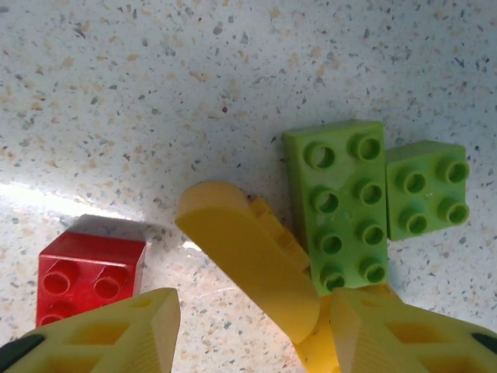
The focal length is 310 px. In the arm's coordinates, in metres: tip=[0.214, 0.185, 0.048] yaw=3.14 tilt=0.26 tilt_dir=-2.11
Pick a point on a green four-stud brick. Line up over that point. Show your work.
Green four-stud brick: pixel (426, 190)
Where the gripper would land: (251, 289)
Offset right in the picture ≈ 0.068 m
Offset up in the picture ≈ 0.028 m
Picture right, in the arm's axes = (cos(yaw), sin(yaw)) = (cos(3.14), sin(3.14)) = (-1.000, 0.002)
Picture up, in the arm's axes = (-sin(yaw), cos(yaw)) = (-0.002, -1.000)
Move = offset right × picture right + offset up × picture up = 0.068 × (-1.000, 0.002) + 0.028 × (-0.002, -1.000) = (-0.068, -0.028) m
Target = tip + move = (0.214, 0.185) + (-0.068, -0.028) = (0.146, 0.157) m
Length of the move = √((-0.068)² + (-0.028)²) = 0.074 m
Already lined up (within 0.02 m)? 0.074 ≥ 0.02, so no
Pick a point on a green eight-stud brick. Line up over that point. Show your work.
Green eight-stud brick: pixel (342, 205)
Where the gripper would land: (251, 289)
Offset right in the picture ≈ 0.035 m
Offset up in the picture ≈ 0.024 m
Picture right, in the arm's axes = (cos(yaw), sin(yaw)) = (cos(3.14), sin(3.14)) = (-1.000, 0.002)
Picture up, in the arm's axes = (-sin(yaw), cos(yaw)) = (-0.002, -1.000)
Move = offset right × picture right + offset up × picture up = 0.035 × (-1.000, 0.002) + 0.024 × (-0.002, -1.000) = (-0.035, -0.024) m
Target = tip + move = (0.214, 0.185) + (-0.035, -0.024) = (0.179, 0.161) m
Length of the move = √((-0.035)² + (-0.024)²) = 0.042 m
Already lined up (within 0.02 m)? 0.042 ≥ 0.02, so no
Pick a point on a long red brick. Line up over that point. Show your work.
Long red brick: pixel (89, 284)
Where the gripper would land: (251, 289)
Offset right in the picture ≈ -0.055 m
Offset up in the picture ≈ 0.000 m
Picture right, in the arm's axes = (cos(yaw), sin(yaw)) = (cos(3.14), sin(3.14)) = (-1.000, 0.002)
Picture up, in the arm's axes = (-sin(yaw), cos(yaw)) = (-0.002, -1.000)
Move = offset right × picture right + offset up × picture up = -0.055 × (-1.000, 0.002) + 0.000 × (-0.002, -1.000) = (0.055, 0.000) m
Target = tip + move = (0.214, 0.185) + (0.055, 0.000) = (0.269, 0.185) m
Length of the move = √(0.055² + 0.000²) = 0.055 m
Already lined up (within 0.02 m)? 0.055 ≥ 0.02, so no
